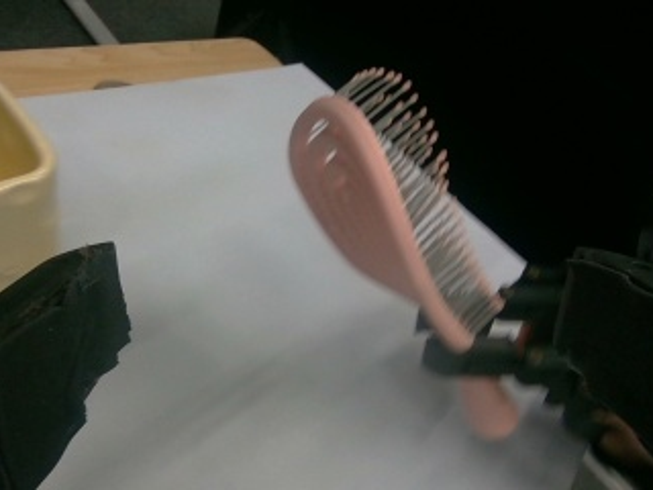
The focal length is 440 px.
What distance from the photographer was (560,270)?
0.245 metres

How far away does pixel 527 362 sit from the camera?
0.672 feet

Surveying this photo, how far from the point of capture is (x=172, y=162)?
0.373 meters

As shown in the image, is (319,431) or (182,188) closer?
(319,431)

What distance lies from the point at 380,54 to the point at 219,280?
44.41 inches

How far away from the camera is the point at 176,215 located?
1.111ft

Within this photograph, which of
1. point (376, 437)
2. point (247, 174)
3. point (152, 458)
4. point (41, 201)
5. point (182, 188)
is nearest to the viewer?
point (41, 201)

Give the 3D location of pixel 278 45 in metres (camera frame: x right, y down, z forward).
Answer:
(-0.162, -0.665, 1.470)

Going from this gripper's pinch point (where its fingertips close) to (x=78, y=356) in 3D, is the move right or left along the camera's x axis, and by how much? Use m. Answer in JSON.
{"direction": "left", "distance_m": 0.045}

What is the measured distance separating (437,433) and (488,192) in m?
0.929

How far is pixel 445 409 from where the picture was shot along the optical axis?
1.079 ft

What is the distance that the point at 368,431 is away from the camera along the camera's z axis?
29.1cm

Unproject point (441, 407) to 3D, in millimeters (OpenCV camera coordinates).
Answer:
(83, 118, 328)

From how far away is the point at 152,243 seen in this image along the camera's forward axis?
312mm

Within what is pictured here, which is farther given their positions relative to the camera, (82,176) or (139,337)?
(82,176)

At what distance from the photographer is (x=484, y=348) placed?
205 mm

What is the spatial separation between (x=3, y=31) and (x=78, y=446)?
1599mm

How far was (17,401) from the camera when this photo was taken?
0.193ft

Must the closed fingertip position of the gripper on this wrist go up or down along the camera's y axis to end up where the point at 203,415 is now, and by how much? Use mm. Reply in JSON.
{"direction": "down", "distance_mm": 92}

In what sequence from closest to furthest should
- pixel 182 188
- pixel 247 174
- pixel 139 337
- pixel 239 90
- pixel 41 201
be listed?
pixel 41 201 → pixel 139 337 → pixel 182 188 → pixel 247 174 → pixel 239 90

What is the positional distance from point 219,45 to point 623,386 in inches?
23.48

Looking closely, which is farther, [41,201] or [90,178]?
[90,178]

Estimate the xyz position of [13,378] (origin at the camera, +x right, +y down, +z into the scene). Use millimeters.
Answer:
(-43, 18, 58)

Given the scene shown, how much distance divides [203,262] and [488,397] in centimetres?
20.7

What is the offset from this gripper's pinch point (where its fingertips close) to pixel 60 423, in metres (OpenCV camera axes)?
(-0.045, 0.021, -0.046)

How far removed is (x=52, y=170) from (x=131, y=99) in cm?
25.2

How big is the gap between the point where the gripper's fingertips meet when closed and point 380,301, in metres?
0.263
